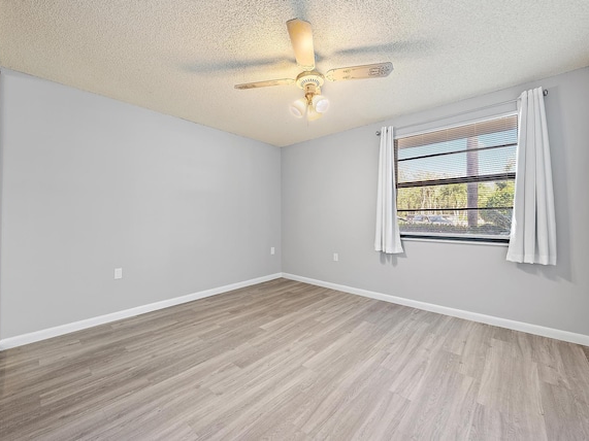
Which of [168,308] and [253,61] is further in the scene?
[168,308]

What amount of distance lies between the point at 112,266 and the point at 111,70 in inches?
77.4

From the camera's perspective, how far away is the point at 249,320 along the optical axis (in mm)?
2889

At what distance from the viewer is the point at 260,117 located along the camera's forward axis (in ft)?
11.4

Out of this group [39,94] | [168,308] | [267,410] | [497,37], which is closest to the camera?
[267,410]

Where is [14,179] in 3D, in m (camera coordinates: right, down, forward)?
(-2.49, -0.36, 2.32)

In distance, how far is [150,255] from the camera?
319cm

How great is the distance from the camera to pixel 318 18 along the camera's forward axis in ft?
5.67

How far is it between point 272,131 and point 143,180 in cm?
193

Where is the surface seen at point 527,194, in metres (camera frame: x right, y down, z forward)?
(2.23, -0.25, 2.51)

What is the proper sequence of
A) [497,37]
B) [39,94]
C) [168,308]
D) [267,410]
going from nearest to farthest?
[267,410]
[497,37]
[39,94]
[168,308]

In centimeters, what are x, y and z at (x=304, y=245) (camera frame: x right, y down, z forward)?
(18, 44, 457)

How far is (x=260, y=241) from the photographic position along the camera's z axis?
4.56m

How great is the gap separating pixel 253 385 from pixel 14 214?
2.57 meters

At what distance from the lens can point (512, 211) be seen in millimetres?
2693

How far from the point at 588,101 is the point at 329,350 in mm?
3157

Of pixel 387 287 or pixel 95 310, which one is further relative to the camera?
pixel 387 287

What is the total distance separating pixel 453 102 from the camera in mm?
3030

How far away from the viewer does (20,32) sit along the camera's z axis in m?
1.87

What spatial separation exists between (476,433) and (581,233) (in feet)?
6.96

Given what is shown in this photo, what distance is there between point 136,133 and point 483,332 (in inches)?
171

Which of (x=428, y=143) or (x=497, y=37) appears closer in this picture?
(x=497, y=37)

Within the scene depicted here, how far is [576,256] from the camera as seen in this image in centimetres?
238
